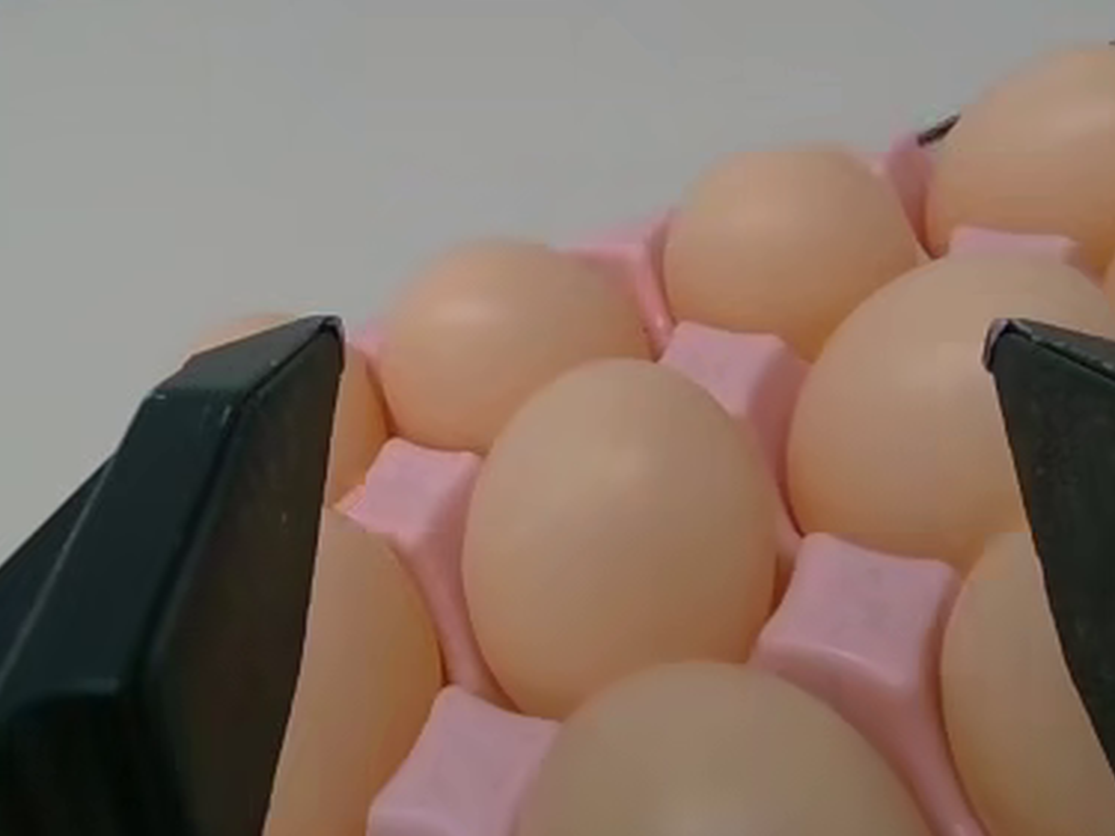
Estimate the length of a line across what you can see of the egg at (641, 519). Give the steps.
True size ≈ 3.9 cm
Edges: (464, 576), (770, 478)
Size in pixels = √((770 - 464)² + (576 - 478)²) = 321 px
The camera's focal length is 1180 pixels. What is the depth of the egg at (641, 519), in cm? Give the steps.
Distance from the camera = focal length × true size / size in pixels = 1180 × 3.9 / 321 = 14.3 cm
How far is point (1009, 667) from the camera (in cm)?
11.1
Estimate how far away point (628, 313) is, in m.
0.176
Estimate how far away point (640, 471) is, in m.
0.137
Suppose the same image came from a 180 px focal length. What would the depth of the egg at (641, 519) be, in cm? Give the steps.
Distance from the camera = focal length × true size / size in pixels = 180 × 3.9 / 321 = 2.2 cm
